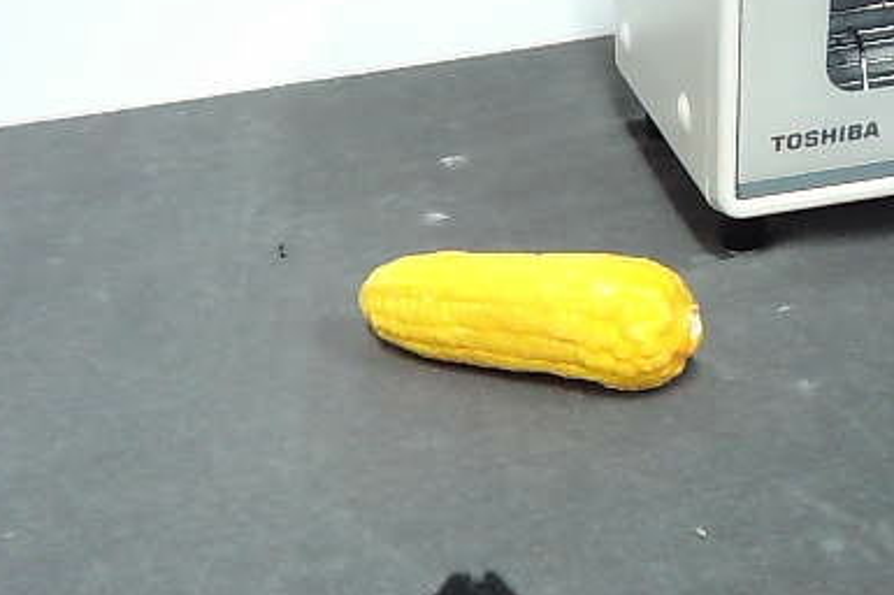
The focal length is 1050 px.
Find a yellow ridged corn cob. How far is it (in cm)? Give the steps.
Pixel: (581, 314)
Endpoints: (522, 370), (541, 253)
Size in pixels = sqrt((541 - 522)^2 + (370 - 253)^2) = 119 px
Physical size: about 4.2 cm
Depth = focal length * physical size / size in pixels = 1050 * 4.2 / 119 = 37.1 cm
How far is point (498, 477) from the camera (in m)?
0.335
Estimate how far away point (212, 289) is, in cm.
47.6
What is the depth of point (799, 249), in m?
0.438
